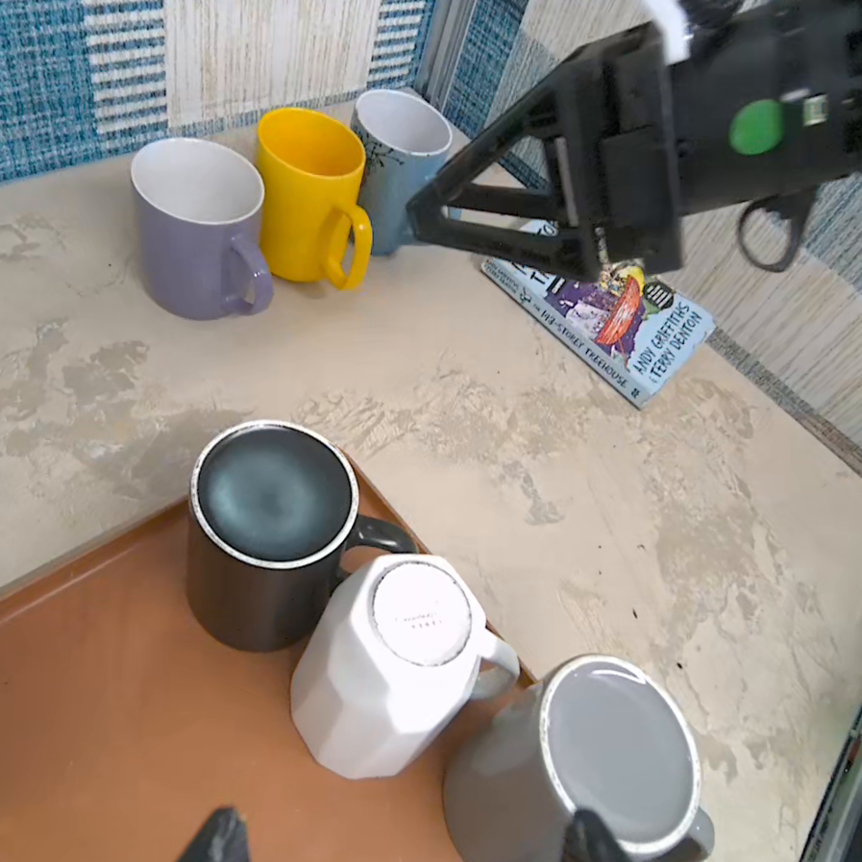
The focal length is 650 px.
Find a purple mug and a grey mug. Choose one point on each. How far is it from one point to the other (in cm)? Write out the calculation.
Purple mug: at (207, 278), depth: about 45.2 cm
Grey mug: at (591, 743), depth: about 26.9 cm
Offset across the image: about 31.9 cm
Depth offset = 45.2 - 26.9 = 18.3 cm
Straight-line distance = sqrt(offset across the image^2 + depth offset^2) = sqrt(31.9^2 + 18.3^2) = 36.8 cm
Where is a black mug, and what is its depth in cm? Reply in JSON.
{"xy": [277, 523], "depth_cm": 30.3}
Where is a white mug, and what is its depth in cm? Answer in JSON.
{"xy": [385, 678], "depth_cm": 26.7}
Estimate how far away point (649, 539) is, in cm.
49.7
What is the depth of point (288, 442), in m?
0.328
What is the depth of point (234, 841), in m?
0.083
